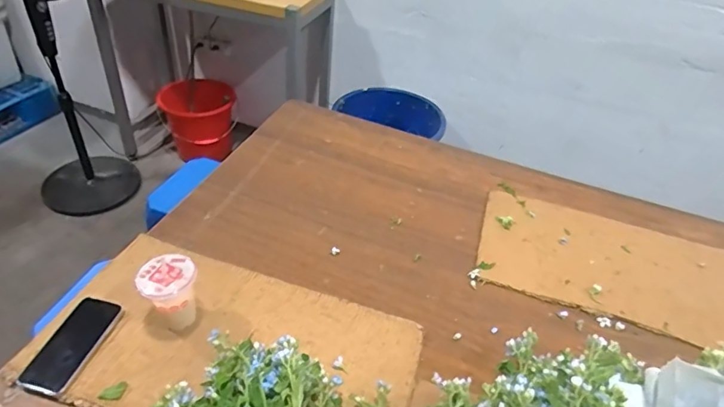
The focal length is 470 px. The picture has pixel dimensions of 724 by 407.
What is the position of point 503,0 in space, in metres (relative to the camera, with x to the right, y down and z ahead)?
(0.576, -0.823, 1.922)

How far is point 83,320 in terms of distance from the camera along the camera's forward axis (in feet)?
2.524

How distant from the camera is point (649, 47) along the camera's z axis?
1717 millimetres

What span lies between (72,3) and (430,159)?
59.70 inches

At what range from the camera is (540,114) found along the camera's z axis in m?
1.964

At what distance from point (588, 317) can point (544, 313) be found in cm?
8.2

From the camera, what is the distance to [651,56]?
172.3cm

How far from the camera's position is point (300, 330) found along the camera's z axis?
0.803 m

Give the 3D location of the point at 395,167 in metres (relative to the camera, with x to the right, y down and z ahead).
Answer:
(0.084, -0.090, 1.198)

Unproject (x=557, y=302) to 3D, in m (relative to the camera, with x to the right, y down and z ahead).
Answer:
(0.375, 0.190, 0.908)

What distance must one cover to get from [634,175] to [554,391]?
5.262 ft

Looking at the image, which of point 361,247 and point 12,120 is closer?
point 361,247

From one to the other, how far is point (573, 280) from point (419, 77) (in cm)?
137.6

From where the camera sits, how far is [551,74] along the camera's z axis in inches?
75.07

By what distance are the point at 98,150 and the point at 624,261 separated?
2.494 m

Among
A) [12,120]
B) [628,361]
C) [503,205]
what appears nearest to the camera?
[628,361]

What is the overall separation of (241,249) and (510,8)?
155.9 centimetres

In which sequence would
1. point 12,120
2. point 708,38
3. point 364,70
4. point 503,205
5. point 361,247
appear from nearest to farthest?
1. point 361,247
2. point 503,205
3. point 708,38
4. point 364,70
5. point 12,120

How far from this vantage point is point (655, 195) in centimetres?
190.2

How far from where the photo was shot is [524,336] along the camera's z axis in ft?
2.426

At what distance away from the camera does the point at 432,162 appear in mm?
1226

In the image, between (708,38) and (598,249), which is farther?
(708,38)

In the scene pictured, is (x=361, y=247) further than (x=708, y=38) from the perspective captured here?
No
